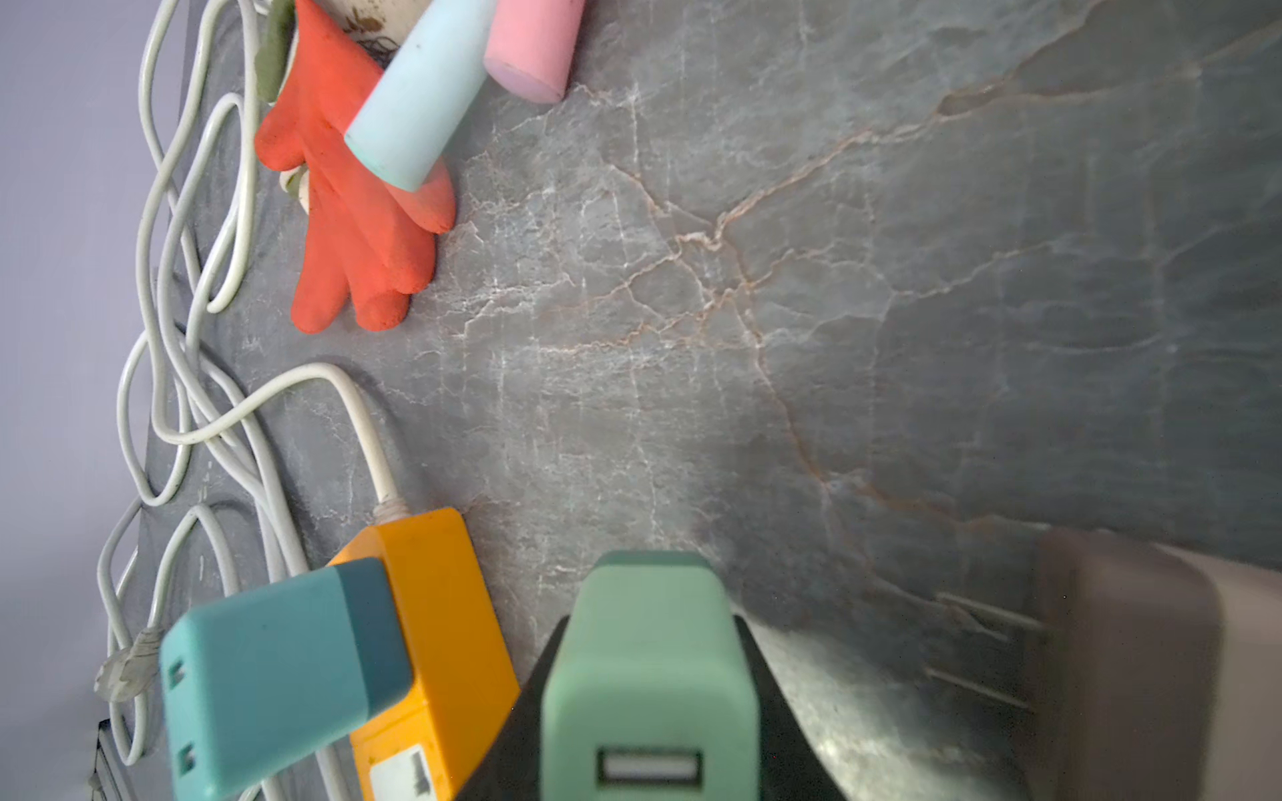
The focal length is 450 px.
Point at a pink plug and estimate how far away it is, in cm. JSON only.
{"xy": [545, 59], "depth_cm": 13.5}
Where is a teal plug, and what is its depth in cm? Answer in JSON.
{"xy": [282, 663], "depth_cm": 11.4}
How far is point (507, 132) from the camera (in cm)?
16.8
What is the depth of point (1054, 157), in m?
0.087
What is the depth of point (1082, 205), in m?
0.085
